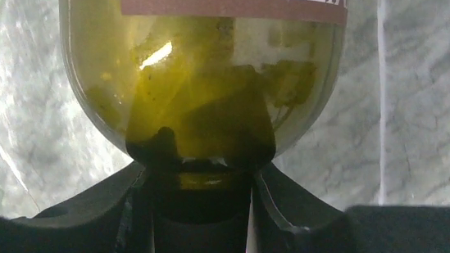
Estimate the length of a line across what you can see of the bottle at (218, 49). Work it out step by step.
Physical span ≈ 7.8 cm
Opposite edges: (64, 49), (341, 49)
Span in the image = 341 - 64 = 277 px
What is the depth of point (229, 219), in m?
0.11
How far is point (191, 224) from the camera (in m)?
0.10
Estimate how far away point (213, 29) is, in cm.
8.1
